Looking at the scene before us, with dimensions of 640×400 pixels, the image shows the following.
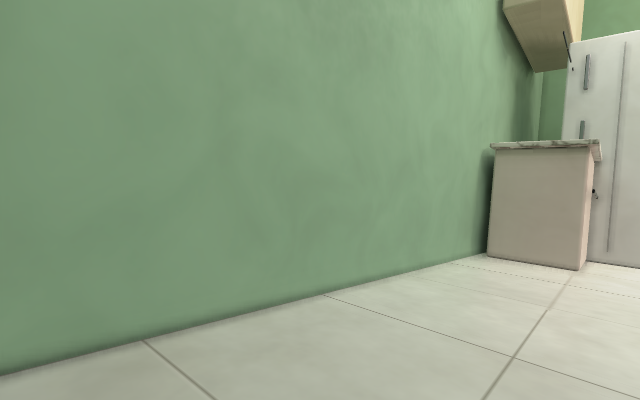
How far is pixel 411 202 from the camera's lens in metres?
1.677

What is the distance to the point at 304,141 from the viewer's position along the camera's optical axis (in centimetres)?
107.5

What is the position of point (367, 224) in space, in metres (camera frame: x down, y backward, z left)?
(0.101, -1.386, -0.195)

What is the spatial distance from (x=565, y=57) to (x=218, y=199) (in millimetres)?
3747

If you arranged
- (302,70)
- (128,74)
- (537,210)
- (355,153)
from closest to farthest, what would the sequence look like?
1. (128,74)
2. (302,70)
3. (355,153)
4. (537,210)

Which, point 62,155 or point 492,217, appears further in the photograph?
point 492,217

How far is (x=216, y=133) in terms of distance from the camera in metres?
0.838

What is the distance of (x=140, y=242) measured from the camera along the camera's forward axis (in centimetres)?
71.9

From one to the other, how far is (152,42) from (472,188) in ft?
7.283

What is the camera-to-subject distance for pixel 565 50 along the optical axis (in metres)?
3.070

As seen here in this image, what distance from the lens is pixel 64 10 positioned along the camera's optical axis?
1.956 ft

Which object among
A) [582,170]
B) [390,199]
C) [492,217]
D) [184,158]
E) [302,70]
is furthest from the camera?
[492,217]

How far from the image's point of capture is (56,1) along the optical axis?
0.587m

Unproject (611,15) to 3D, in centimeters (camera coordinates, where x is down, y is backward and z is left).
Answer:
(-207.7, -380.1, -328.1)

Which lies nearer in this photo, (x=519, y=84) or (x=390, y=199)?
(x=390, y=199)

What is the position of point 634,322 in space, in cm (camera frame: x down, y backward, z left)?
(41.8, -115.3, -107.4)

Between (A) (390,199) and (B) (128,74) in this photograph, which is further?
(A) (390,199)

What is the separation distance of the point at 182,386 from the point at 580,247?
2441 millimetres

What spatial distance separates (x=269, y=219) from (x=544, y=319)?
95.1 centimetres

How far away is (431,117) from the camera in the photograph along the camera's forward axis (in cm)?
178.9

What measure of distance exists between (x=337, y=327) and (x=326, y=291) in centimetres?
31.9

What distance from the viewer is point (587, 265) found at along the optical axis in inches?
97.29

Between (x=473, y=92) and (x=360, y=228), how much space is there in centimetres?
151.7
